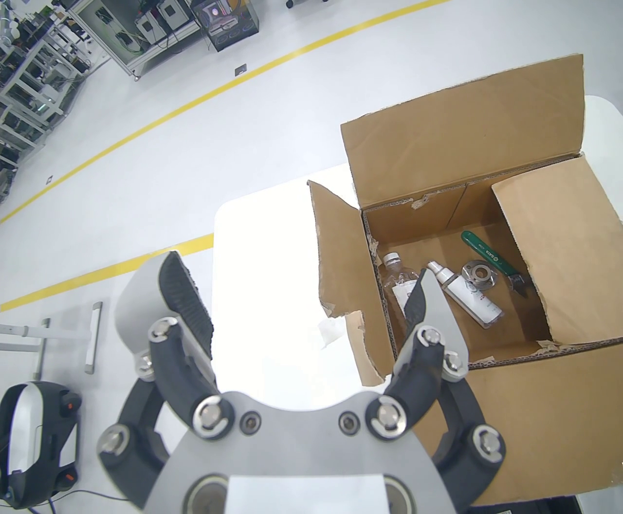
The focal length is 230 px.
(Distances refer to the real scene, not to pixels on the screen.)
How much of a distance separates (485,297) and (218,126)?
206.3 cm

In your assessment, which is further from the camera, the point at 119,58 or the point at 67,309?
the point at 119,58

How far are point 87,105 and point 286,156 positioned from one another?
3536 millimetres

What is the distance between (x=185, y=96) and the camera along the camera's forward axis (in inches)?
83.49

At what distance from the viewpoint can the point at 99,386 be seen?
1387mm

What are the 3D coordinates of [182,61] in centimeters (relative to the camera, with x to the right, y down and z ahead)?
(-132.9, -216.9, 240.0)

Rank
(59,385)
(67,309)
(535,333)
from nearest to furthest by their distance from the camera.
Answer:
1. (535,333)
2. (59,385)
3. (67,309)

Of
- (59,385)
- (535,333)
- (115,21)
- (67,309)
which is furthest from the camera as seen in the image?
(115,21)

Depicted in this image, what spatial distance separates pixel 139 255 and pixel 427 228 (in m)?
1.842

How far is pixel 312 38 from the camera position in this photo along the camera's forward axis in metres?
1.807

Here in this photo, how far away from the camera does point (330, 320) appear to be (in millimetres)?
481

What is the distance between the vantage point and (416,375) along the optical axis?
75 mm

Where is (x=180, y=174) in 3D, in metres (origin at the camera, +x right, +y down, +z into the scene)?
(-0.951, -0.665, 1.771)

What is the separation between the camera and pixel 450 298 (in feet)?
1.368

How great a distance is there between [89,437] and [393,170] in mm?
2124

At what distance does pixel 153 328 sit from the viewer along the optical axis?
0.085 m

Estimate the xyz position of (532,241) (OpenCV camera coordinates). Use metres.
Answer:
(0.269, -0.022, 0.259)

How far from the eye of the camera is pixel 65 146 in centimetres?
275.9

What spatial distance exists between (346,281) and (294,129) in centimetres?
156.3

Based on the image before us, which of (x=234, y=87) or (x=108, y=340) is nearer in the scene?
(x=108, y=340)

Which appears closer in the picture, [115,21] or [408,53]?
[408,53]

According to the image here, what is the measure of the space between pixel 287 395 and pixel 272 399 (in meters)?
0.036

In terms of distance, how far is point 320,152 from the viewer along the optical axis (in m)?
1.405
